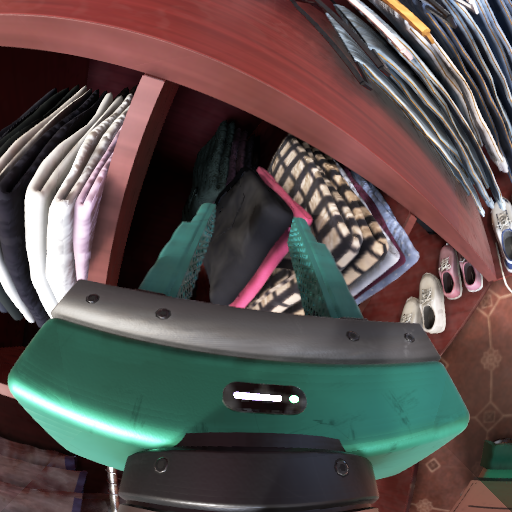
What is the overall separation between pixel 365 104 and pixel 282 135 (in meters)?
0.452

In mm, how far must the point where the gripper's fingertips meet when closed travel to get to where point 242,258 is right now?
86

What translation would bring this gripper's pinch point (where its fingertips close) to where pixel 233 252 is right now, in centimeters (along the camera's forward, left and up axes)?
(9.6, 2.4, -2.2)

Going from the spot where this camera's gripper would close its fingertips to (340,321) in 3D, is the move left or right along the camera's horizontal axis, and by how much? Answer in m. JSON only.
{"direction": "right", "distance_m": 0.031}

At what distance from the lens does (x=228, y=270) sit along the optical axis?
30.0 centimetres

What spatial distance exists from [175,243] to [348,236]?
16.7cm

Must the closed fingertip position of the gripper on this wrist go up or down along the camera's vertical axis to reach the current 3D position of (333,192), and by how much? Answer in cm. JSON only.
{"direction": "up", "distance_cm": 4.8}

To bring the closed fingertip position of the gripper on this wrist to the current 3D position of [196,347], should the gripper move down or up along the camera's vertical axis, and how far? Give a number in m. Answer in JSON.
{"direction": "down", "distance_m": 0.049}

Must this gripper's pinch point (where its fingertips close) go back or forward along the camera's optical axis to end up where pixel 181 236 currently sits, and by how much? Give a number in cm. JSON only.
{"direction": "back", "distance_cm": 6.8}

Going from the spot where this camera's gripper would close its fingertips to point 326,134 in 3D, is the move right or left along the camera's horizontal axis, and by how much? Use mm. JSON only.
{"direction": "right", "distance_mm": 65}

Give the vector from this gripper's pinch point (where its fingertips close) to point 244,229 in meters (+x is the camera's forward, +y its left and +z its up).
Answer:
(0.087, 0.010, 0.004)

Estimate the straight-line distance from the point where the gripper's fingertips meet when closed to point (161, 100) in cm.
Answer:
15.5

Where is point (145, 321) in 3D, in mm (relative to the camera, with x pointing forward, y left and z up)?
(67, 31, -18)

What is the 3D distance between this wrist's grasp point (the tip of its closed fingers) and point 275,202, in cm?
7.3

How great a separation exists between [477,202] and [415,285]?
0.500 m

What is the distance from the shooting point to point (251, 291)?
1.016 ft

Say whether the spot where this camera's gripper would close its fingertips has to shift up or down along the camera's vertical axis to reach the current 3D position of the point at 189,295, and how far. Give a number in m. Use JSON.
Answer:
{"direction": "down", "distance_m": 0.046}

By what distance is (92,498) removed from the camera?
46.3cm

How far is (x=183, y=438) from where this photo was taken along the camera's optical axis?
4.0 centimetres

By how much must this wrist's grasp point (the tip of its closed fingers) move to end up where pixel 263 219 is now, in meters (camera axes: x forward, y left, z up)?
(0.059, -0.010, 0.012)
